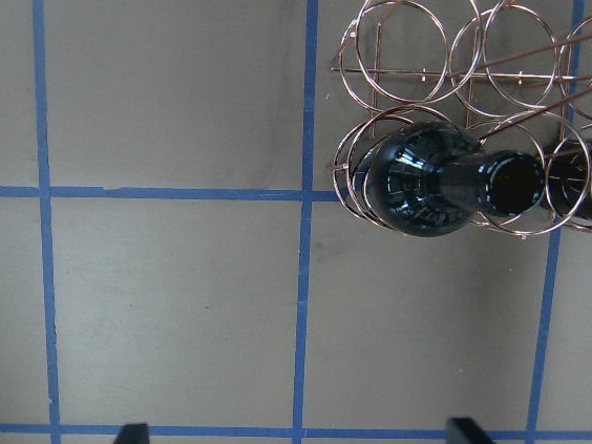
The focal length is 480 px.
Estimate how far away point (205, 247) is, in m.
0.460
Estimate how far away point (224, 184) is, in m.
0.451
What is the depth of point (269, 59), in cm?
43.3
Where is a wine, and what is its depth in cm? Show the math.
Location: (431, 175)
Edges: (438, 122), (465, 224)
Span in the image = √((465 − 438)² + (224 − 122)²) = 106 px
Real span ≈ 6.2 cm
Distance = focal length × real span / span in the image = 480 × 6.2 / 106 = 28.1 cm
